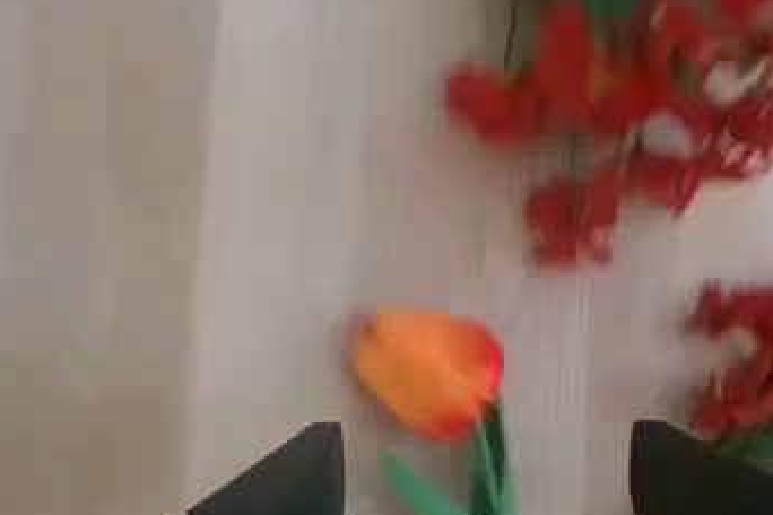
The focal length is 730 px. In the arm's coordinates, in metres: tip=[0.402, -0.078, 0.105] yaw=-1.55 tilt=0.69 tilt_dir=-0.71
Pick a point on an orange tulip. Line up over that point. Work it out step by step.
Orange tulip: at (426, 355)
Going straight down, the gripper lands at: (268, 435)
Error right in the image ≈ 0.034 m
Error up in the image ≈ 0.022 m
Image right, in the arm's axes = (cos(yaw), sin(yaw)) = (cos(-1.55), sin(-1.55)) = (0.021, -1.000)
Image up, in the arm's axes = (-sin(yaw), cos(yaw)) = (1.000, 0.021)
Move = error right × image right + error up × image up = 0.034 × (0.021, -1.000) + 0.022 × (1.000, 0.021) = (0.023, -0.034) m
Goal = tip + move = (0.402, -0.078) + (0.023, -0.034) = (0.425, -0.112) m
Length of the move = √(0.023² + (-0.034)²) = 0.041 m
Lined up already (within 0.02 m)? 0.041 ≥ 0.02, so no
